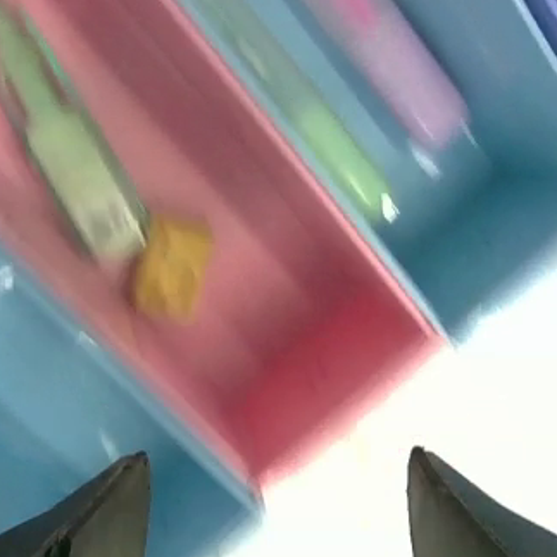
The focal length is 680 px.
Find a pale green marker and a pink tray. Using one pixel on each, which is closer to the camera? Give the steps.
Pale green marker: at (287, 87), depth: about 22.7 cm
Pink tray: at (302, 331), depth: about 26.7 cm
Comparison: 22.7 < 26.7
Answer: pale green marker
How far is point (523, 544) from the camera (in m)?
0.091
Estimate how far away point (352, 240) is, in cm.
19.4
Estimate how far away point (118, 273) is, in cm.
24.5
